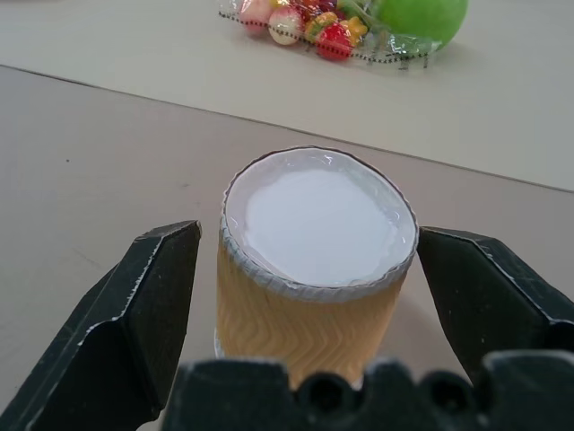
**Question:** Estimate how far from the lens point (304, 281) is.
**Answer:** 0.078m

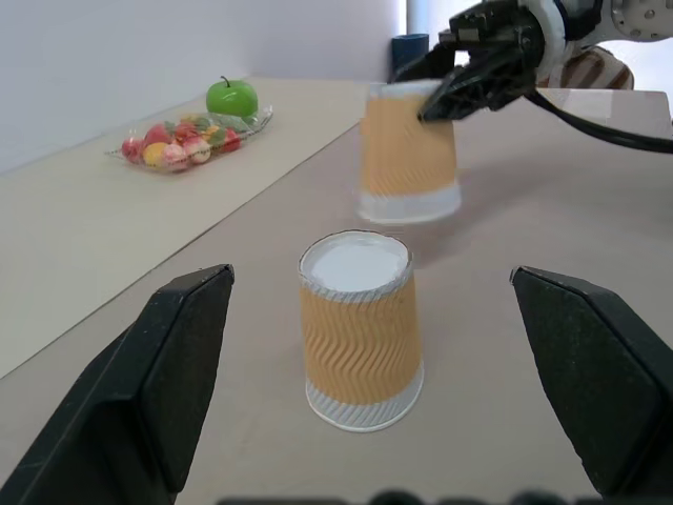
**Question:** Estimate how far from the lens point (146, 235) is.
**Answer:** 0.407m

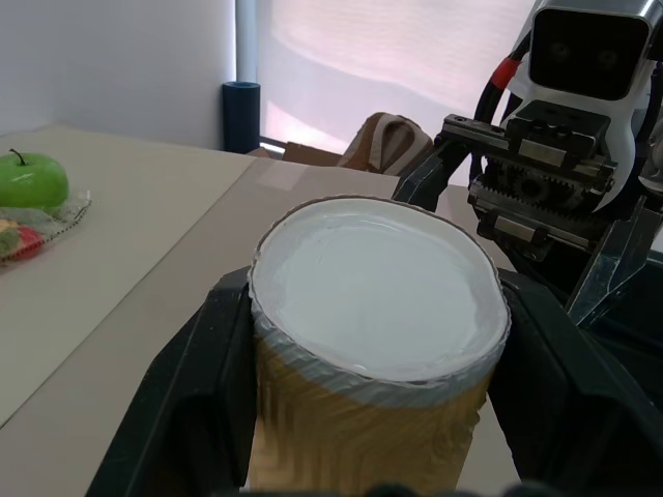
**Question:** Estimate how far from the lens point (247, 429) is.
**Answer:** 0.071m

